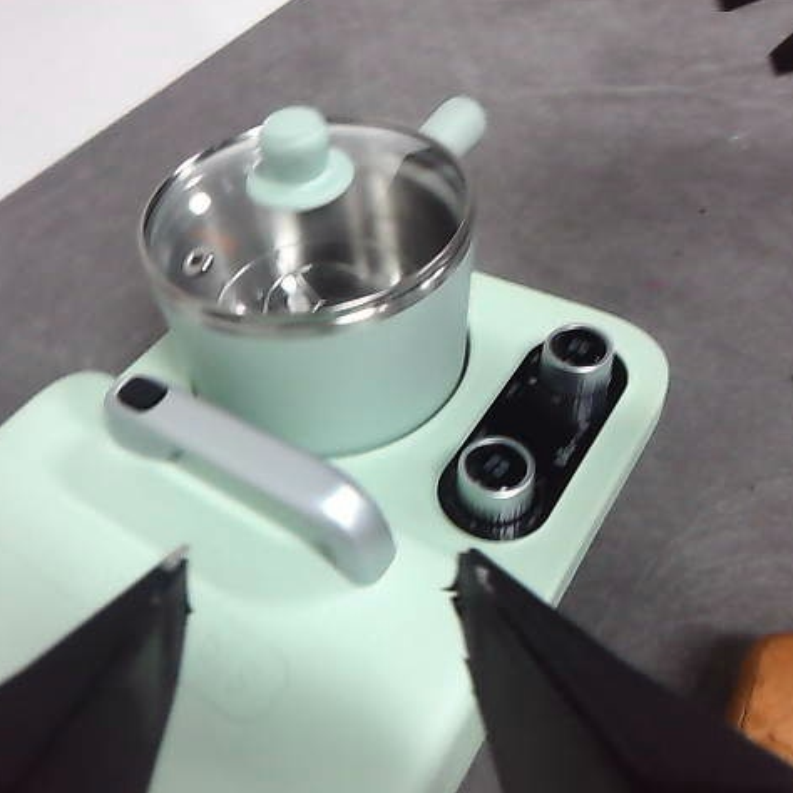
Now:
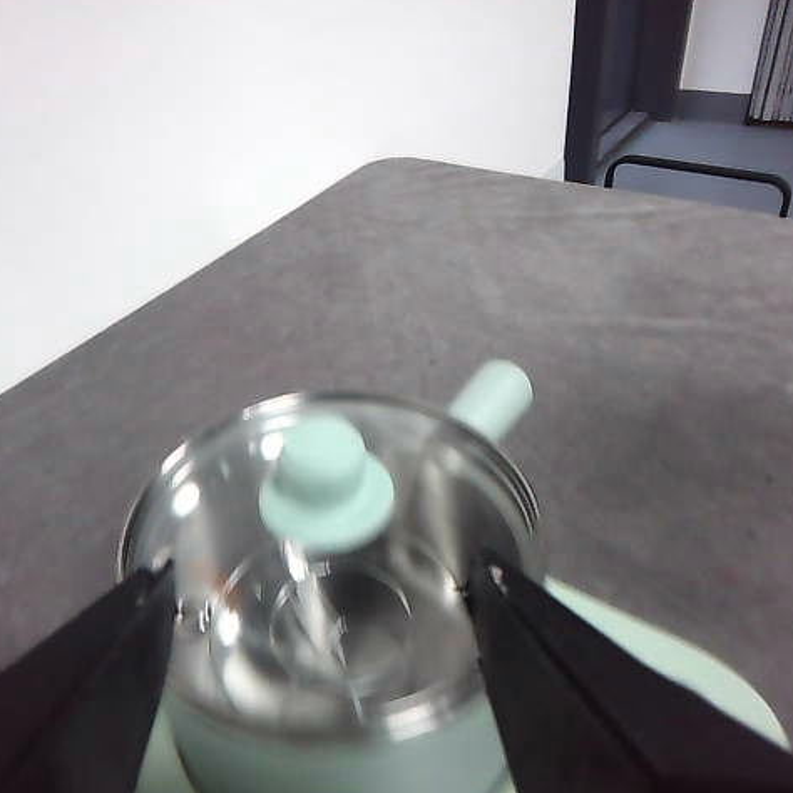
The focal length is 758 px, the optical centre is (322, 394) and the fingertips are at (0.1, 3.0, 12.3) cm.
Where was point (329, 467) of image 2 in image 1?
[298, 141]
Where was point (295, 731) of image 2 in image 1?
[283, 323]
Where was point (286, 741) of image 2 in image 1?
[276, 335]
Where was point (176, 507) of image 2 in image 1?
[192, 207]
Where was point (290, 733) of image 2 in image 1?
[279, 324]
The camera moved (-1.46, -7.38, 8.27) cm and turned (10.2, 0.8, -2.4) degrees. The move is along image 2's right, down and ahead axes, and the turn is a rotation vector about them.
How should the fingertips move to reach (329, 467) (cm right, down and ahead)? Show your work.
Same point in image 1: (298, 141)
Lens distortion: small
Without the rotation = (298, 141) rotated by (-10.2, -0.8, 2.4) degrees = (296, 283)
Disparity in y = 283 - 467 = -184 px
Pixels from centre = 283 - 394 = -111 px
Depth = (focal length * move down - pixels from centre * move ahead) / disparity = (758 * (-7.38) - (-111) * 8.27) / (-184) = (-5594.04 - (-917.97)) / (-184) = -4676.07 / (-184) = 25.4 cm
Right of the camera = (x - centre x) * depth / focal length = (329 - 322) * 25.4 / 758 = 0.2 cm
Down from the camera = (y - centre y) * depth / focal length = (467 - 394) * 25.4 / 758 = 2.4 cm
From the fingertips = (right, down, depth) - fingertips = (0.2, 2.4, 25.4) - (0.1, 3.0, 12.3) = (0.1, -0.6, 13.1) cm
If I closed now, would that point be between the fingertips? no
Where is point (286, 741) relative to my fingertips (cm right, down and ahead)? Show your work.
Same point in image 1: (276, 335)
Lens distortion: small
Without the rotation = (276, 335) rotated by (-10.2, -0.8, 2.4) degrees = (265, 468)
Disparity in y = 468 - 741 = -273 px
Pixels from centre = 468 - 394 = 74 px
Depth = (focal length * move down - pixels from centre * move ahead) / disparity = (758 * (-7.38) - 74 * 8.27) / (-273) = (-5594.04 - 611.98) / (-273) = -6206.02 / (-273) = 22.7 cm
Right of the camera = (x - centre x) * depth / focal length = (286 - 322) * 22.7 / 758 = -1.1 cm
Down from the camera = (y - centre y) * depth / focal length = (741 - 394) * 22.7 / 758 = 10.4 cm
From the fingertips = (right, down, depth) - fingertips = (-1.1, 10.4, 22.7) - (0.1, 3.0, 12.3) = (-1.2, 7.4, 10.4) cm
If I closed now, would that point be between the fingertips? no
